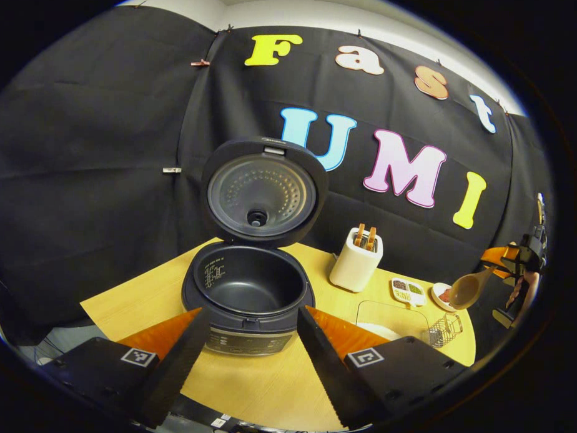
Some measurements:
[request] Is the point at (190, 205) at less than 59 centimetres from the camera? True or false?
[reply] False.
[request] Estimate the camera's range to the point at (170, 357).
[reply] I'd estimate 6.1 centimetres.
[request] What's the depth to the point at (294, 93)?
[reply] Approximately 74.4 centimetres.
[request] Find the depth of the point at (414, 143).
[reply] It's roughly 65.3 centimetres from the lens.
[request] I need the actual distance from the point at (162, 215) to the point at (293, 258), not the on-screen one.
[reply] About 80.2 centimetres.
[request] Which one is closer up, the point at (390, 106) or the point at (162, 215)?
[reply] The point at (390, 106) is nearer the lens.
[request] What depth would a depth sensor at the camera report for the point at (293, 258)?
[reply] It's roughly 43.3 centimetres from the lens.
